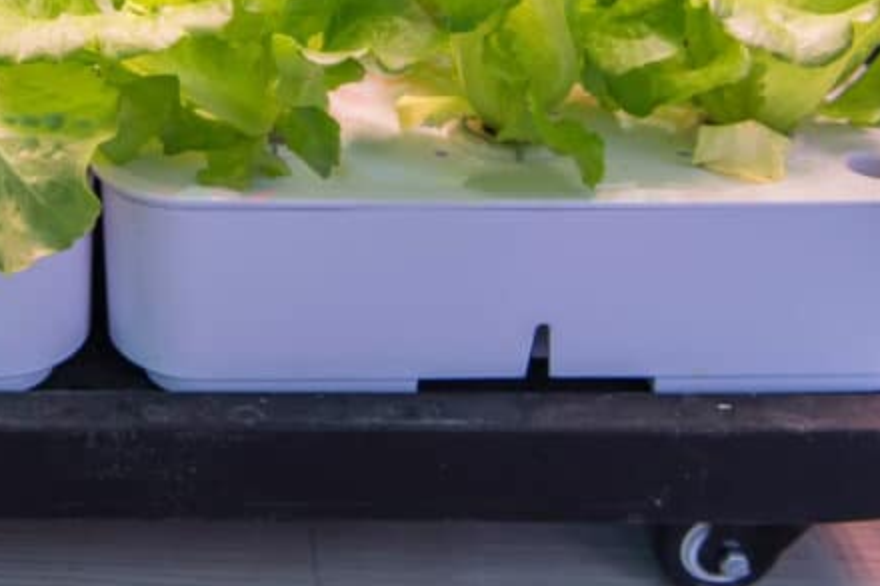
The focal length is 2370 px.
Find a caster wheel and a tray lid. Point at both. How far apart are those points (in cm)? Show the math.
Caster wheel: pixel (719, 555), depth ~ 98.5 cm
Tray lid: pixel (557, 181), depth ~ 93.9 cm
Gap in the image plane ~ 17.5 cm
Depth gap = 98.5 - 93.9 = 4.6 cm
Straight-line distance = sqrt(gap in the image plane**2 + depth gap**2) = sqrt(17.5**2 + 4.6**2) = 18.1 cm
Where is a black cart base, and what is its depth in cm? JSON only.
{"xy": [111, 453], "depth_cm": 93.8}
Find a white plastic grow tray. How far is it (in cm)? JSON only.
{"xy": [543, 267], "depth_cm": 93.1}
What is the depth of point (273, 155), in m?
0.947
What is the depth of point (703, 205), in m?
0.918
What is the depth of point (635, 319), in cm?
94.2
